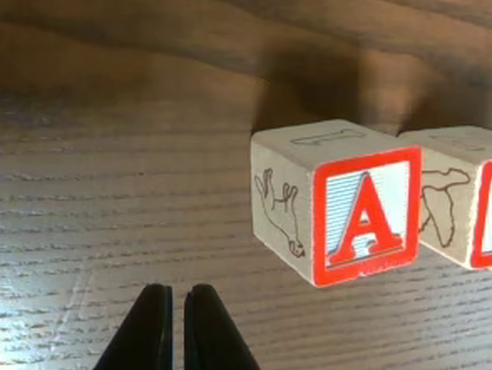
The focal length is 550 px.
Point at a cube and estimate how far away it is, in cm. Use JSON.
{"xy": [335, 171], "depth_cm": 11.8}
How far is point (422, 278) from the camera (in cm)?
17.7
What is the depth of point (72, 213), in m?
0.132
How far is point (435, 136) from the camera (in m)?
0.155
